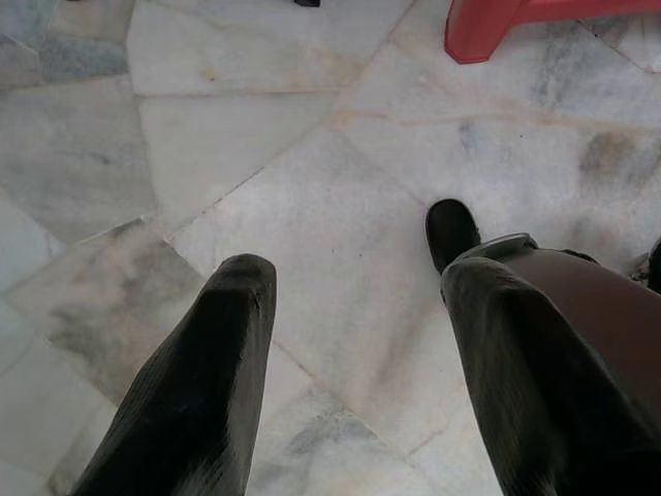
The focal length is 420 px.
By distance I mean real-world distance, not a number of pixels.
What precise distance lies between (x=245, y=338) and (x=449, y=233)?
56.7 cm

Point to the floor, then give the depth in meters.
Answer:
(310, 156), 0.657 meters

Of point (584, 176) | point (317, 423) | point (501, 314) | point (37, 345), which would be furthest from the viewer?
point (37, 345)

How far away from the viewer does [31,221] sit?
0.753 metres

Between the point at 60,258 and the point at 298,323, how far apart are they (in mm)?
449

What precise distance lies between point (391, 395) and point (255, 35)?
602 mm

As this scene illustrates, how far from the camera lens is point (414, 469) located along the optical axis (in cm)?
67.6

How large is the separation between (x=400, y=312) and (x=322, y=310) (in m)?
0.122

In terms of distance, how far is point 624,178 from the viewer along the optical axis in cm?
60.6

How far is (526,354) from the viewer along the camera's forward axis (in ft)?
0.215

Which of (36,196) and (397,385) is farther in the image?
(36,196)

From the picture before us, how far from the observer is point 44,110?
0.725 m

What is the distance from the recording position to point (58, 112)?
28.37 inches

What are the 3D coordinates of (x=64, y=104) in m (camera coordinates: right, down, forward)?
(-0.464, -0.248, 0.717)

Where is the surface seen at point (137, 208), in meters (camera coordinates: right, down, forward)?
(-0.334, -0.070, 0.710)

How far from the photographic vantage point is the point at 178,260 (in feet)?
2.319

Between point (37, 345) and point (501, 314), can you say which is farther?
point (37, 345)

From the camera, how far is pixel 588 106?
23.75 inches
